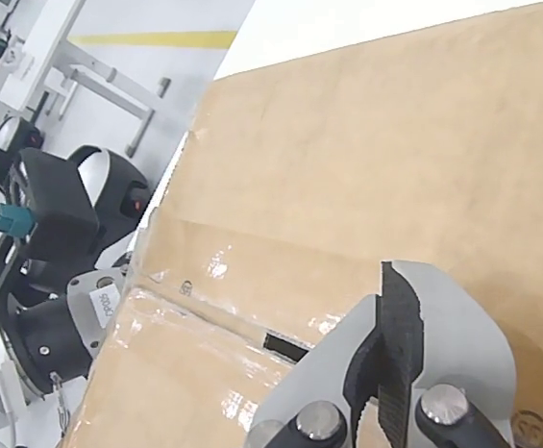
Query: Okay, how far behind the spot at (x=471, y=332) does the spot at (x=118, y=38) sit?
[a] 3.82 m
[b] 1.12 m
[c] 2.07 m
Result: a
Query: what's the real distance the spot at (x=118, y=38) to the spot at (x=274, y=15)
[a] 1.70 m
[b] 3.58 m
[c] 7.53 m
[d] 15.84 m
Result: b
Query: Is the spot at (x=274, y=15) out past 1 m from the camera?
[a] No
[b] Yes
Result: a
